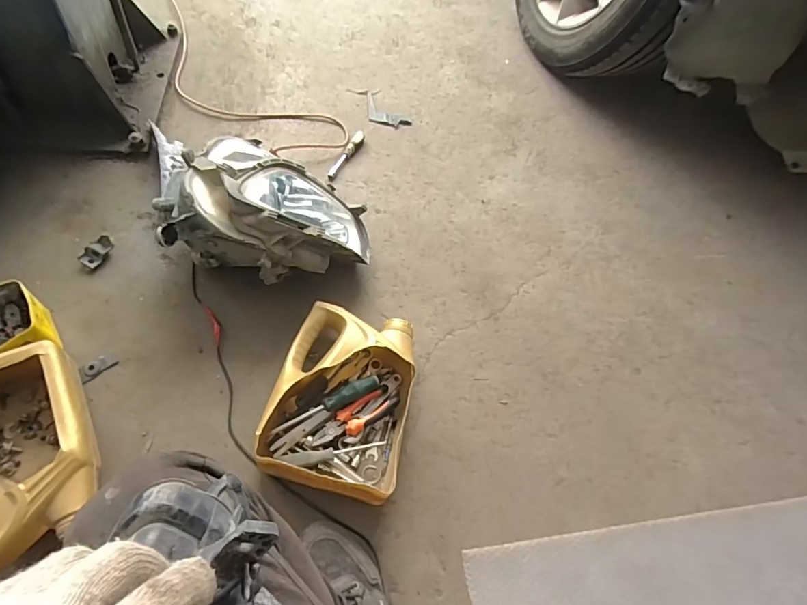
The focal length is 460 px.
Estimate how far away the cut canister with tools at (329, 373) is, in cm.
73.0
